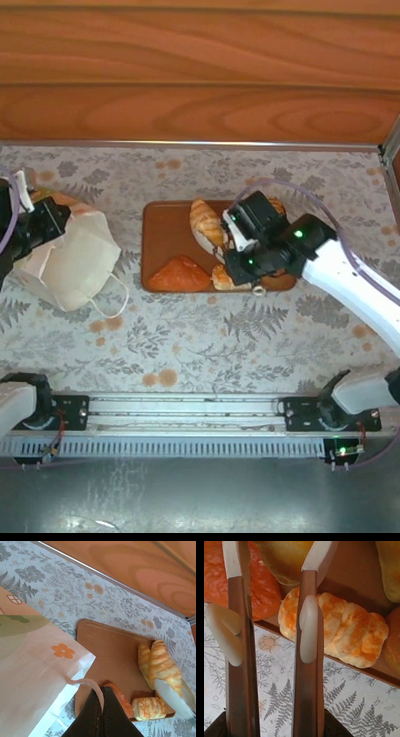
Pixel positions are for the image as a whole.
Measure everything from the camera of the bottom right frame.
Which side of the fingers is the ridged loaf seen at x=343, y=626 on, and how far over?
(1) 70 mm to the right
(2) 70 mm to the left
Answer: (1) 70 mm to the right
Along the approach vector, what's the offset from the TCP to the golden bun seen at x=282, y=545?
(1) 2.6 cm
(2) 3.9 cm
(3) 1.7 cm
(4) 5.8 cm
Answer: (4) 5.8 cm
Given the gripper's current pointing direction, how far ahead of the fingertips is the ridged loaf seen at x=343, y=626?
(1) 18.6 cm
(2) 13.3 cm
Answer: (2) 13.3 cm
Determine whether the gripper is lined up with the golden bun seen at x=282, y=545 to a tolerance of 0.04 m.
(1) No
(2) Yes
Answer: (1) No
